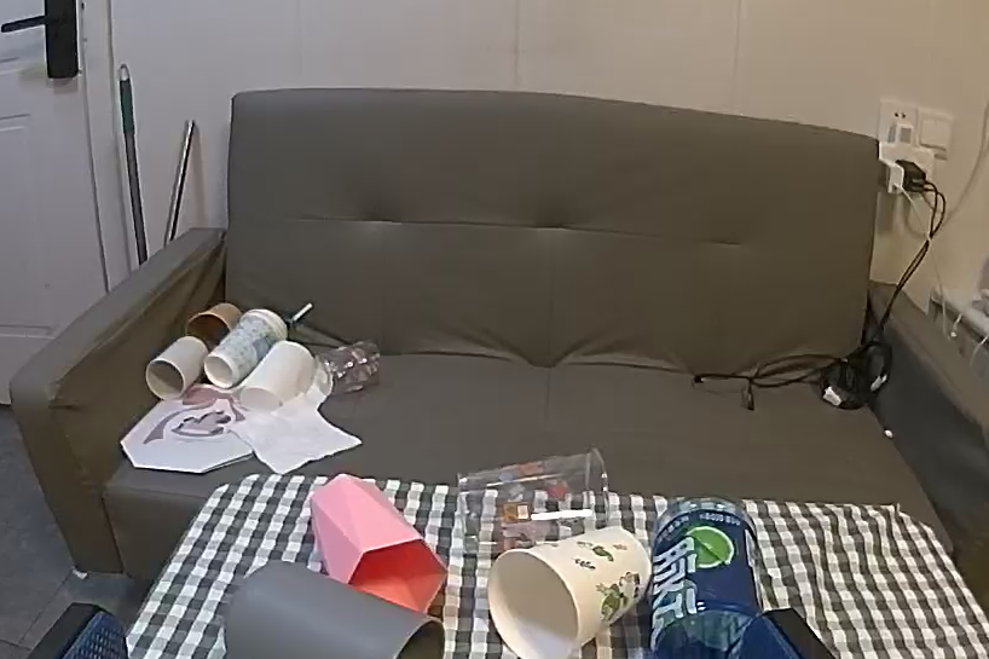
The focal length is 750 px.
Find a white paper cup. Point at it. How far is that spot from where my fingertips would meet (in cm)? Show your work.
Where the fingertips would meet: at (430, 595), depth ~ 13.1 cm
White paper cup: at (570, 593), depth ~ 38.5 cm
Ahead = object depth - fingertip depth = 38.5 - 13.1 = 25.4 cm
Right of the fingertips ~ 7.4 cm
Down from the fingertips ~ 6.7 cm
Distance = sqrt(ahead**2 + right**2 + down**2) = sqrt(25.4**2 + 7.4**2 + 6.7**2) = 27.3 cm
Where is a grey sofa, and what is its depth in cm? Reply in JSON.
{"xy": [557, 252], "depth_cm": 123.4}
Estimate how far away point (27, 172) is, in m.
1.44
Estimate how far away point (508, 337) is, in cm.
127.9
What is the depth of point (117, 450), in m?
1.02
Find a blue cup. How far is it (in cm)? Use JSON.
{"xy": [697, 590], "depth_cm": 38.4}
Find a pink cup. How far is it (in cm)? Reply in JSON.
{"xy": [376, 548], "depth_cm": 41.9}
